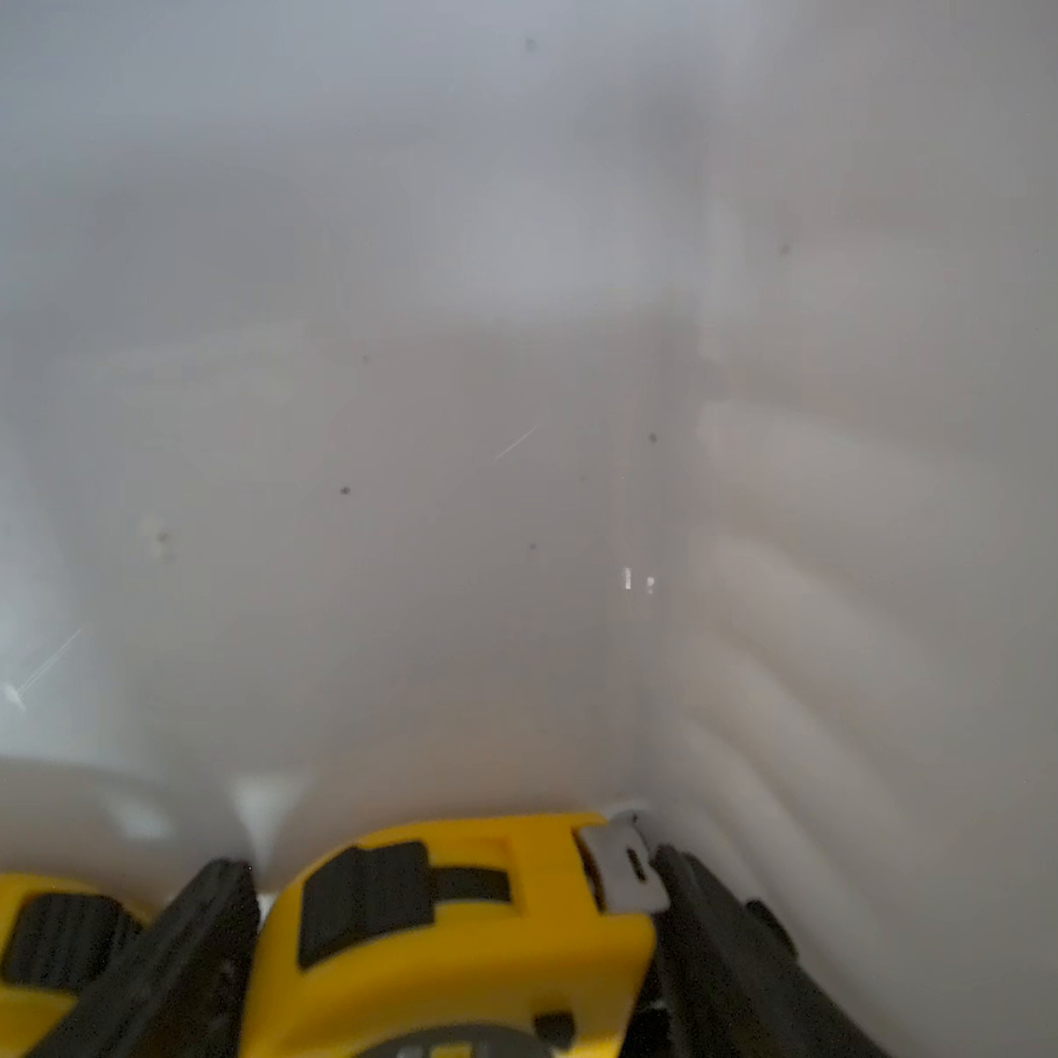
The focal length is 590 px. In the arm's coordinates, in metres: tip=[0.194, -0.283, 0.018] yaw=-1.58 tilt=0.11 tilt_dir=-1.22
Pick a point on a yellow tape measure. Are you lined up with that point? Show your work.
Yellow tape measure: at (461, 935)
Going straight down, the gripper lands at: (454, 887)
Gap right in the image ≈ -0.001 m
Gap up in the image ≈ 0.016 m (measured in the arm's xy plane; from this camera angle, the point appears below the landing spot)
Image right, in the arm's axes = (cos(yaw), sin(yaw)) = (cos(-1.58), sin(-1.58)) = (-0.009, -1.000)
Image up, in the arm's axes = (-sin(yaw), cos(yaw)) = (1.000, -0.009)
Move = gap right × image right + gap up × image up = -0.001 × (-0.009, -1.000) + 0.016 × (1.000, -0.009) = (0.016, 0.001) m
Target = tip + move = (0.194, -0.283) + (0.016, 0.001) = (0.210, -0.282) m
Length of the move = √(0.016² + 0.001²) = 0.016 m
Lined up (within 0.02 m)? 0.016 < 0.02, so yes
